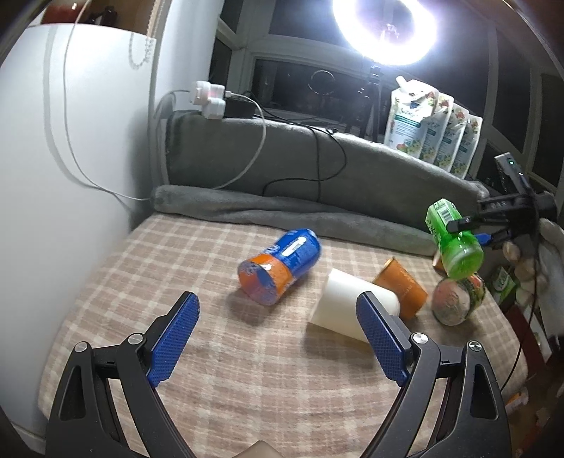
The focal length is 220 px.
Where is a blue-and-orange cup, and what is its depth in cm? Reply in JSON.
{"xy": [279, 271], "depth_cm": 24.9}
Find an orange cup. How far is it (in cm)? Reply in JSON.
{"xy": [402, 289], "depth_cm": 25.7}
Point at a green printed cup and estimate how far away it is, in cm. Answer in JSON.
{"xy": [458, 303], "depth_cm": 23.5}
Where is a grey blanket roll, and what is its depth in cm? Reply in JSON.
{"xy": [282, 211], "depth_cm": 42.2}
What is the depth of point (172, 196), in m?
0.392
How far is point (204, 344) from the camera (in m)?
0.206
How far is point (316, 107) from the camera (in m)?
1.017
